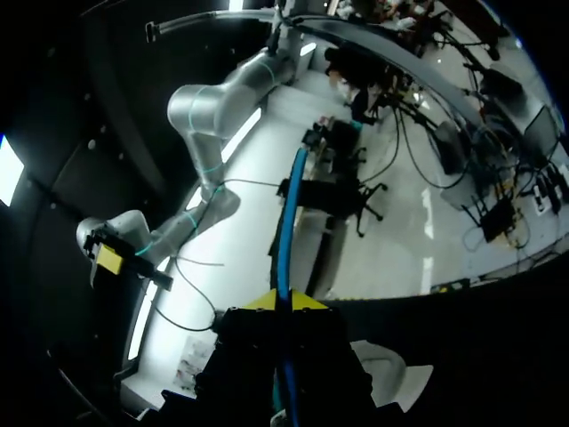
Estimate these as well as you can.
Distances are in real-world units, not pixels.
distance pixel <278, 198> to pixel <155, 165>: 2.26 m
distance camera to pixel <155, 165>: 2.16 m
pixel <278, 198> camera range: 3.54 m
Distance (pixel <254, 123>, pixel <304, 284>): 3.73 m
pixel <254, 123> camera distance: 4.09 m
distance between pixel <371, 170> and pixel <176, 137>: 3.32 m
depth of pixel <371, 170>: 2.50 m
